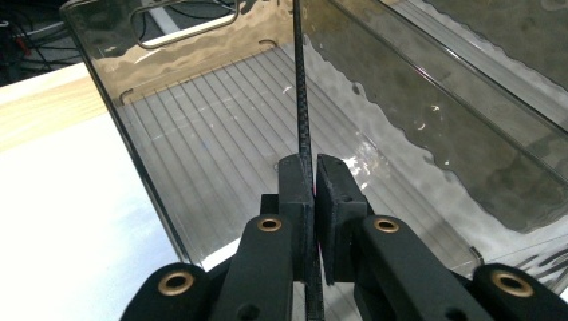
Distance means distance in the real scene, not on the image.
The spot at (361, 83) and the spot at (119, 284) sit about 20 centimetres from each other.
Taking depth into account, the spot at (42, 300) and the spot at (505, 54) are 42 centimetres apart.
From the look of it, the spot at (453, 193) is 21 centimetres from the camera.
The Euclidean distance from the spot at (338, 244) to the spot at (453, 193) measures 17 centimetres.
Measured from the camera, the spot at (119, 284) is 17 centimetres away.
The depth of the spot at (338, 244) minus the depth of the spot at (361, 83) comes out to -13 centimetres.
